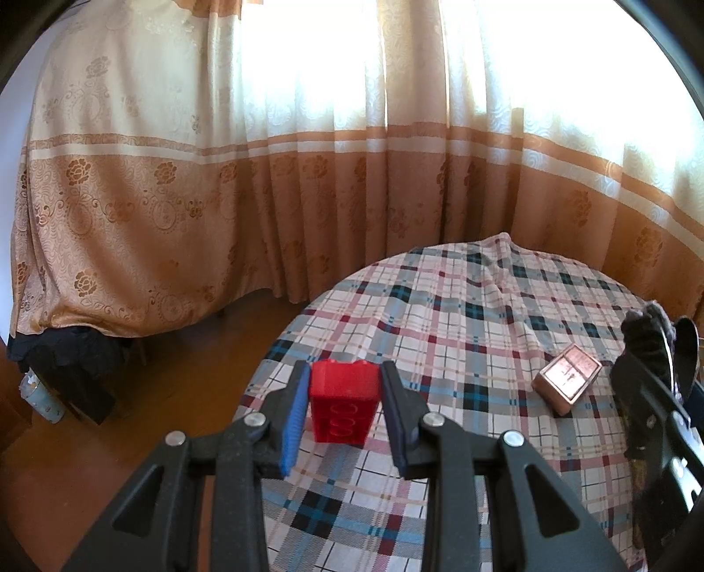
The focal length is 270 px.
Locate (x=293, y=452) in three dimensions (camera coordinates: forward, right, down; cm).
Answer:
(7.6, -1.6, 4.9)

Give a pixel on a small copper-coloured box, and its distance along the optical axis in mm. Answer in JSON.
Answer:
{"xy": [568, 383], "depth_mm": 148}

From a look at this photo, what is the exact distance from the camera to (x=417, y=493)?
0.396 feet

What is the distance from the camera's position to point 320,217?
81.8 cm

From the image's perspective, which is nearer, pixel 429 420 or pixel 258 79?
pixel 429 420

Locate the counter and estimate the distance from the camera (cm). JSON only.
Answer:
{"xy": [475, 308], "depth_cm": 25.6}

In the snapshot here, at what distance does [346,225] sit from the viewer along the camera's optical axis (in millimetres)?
753

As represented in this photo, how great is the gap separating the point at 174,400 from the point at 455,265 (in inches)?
39.91

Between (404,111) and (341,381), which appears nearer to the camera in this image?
(341,381)

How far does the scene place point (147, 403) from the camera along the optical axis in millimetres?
788

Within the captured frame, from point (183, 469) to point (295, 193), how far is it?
90.8 centimetres

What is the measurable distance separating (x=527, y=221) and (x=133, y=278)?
1.05 m

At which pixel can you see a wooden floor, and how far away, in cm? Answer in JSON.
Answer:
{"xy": [185, 352], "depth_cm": 100.5}

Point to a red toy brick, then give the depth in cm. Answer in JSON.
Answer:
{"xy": [344, 405], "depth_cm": 11.2}

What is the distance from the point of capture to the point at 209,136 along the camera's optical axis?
78.3cm

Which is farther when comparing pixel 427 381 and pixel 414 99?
pixel 414 99

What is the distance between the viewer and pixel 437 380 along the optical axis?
19.0 cm

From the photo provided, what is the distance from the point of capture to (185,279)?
857mm

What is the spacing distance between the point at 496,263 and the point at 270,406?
13.22 inches

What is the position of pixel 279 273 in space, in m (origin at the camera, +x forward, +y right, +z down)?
(1.144, -0.282, -0.123)

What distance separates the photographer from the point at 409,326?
236mm
